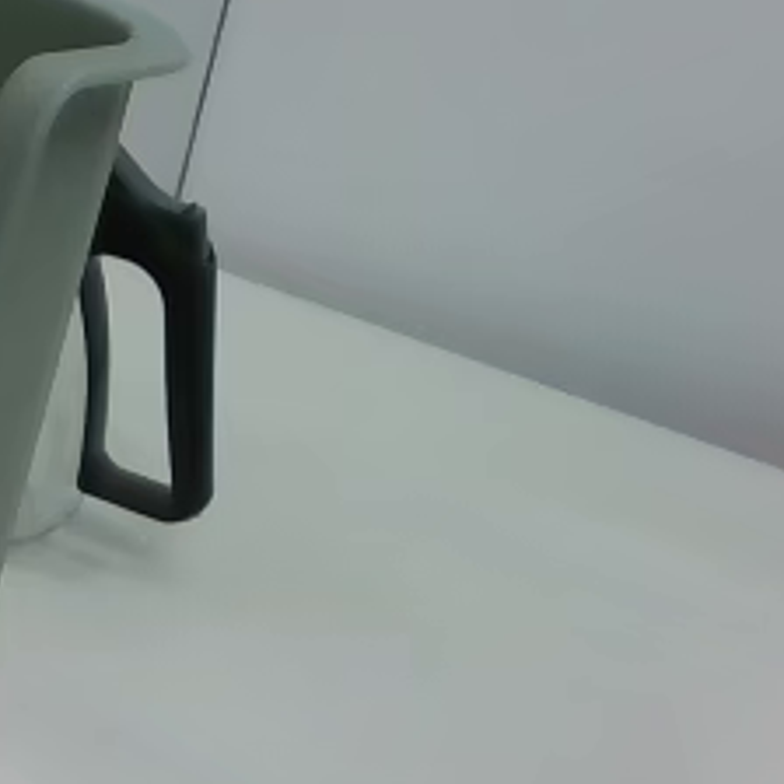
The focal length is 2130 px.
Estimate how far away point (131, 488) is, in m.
0.63
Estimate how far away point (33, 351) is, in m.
0.33
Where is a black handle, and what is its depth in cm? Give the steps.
Pixel: (145, 229)
Edges: (148, 180), (148, 516)
Apparent size = 516 - 180 = 336 px
True size ≈ 10.0 cm
Depth = focal length * true size / apparent size = 2130 * 10.0 / 336 = 63.4 cm
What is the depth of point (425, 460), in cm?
79.2
